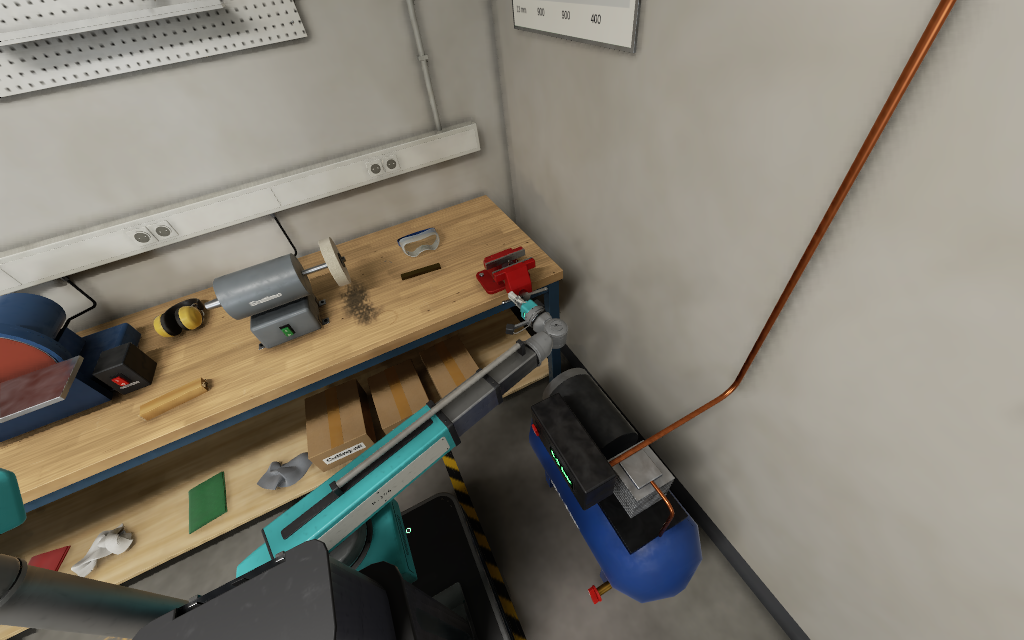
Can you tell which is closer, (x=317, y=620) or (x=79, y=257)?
(x=317, y=620)

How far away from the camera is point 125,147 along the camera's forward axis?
1.17m

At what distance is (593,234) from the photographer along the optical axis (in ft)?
4.43

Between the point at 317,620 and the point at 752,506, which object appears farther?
the point at 752,506

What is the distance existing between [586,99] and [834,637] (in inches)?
65.62

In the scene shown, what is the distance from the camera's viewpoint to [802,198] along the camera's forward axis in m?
0.67

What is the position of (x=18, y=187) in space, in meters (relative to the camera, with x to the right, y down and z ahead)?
(-1.476, -0.396, 1.120)

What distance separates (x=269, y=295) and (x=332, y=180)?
55.4 centimetres

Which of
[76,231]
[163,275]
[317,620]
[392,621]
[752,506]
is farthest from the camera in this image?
[163,275]

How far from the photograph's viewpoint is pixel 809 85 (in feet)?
1.95

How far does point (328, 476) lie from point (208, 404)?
653 millimetres

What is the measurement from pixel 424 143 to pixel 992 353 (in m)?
1.60

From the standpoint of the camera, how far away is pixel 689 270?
3.241ft

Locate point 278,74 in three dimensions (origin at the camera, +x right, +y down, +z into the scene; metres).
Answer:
(-0.763, -0.802, 1.223)

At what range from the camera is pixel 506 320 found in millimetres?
2109

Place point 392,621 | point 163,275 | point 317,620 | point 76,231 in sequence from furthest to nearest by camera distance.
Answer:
1. point 163,275
2. point 76,231
3. point 392,621
4. point 317,620

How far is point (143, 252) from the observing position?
135.5 cm

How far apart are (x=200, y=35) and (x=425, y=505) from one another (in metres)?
1.64

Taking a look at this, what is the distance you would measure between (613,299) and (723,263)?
53.8 cm

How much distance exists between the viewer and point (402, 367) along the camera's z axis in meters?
1.80

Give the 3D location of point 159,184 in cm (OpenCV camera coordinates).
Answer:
(-118.6, -45.6, 125.9)

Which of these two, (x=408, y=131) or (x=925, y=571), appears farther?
(x=408, y=131)

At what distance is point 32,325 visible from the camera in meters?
1.07
